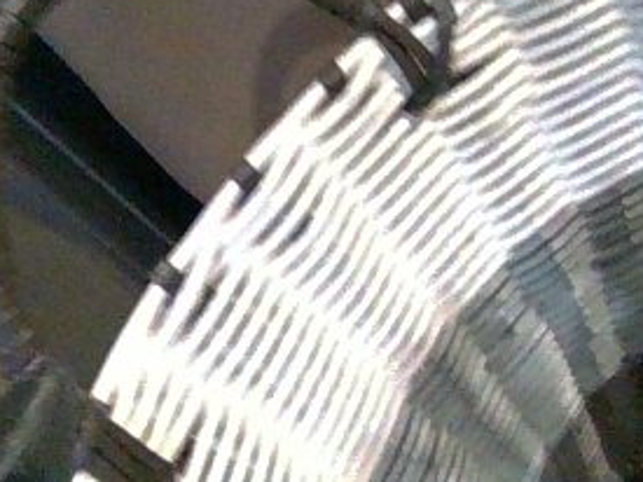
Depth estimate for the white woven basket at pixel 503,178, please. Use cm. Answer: 30.9 cm
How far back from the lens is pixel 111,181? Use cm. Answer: 39.0 cm
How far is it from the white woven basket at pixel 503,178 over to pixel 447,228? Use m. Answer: 0.025 m
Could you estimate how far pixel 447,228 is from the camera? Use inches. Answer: 12.2 in
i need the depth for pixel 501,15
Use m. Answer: 0.261 m
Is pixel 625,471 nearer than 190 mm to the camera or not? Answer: Nope
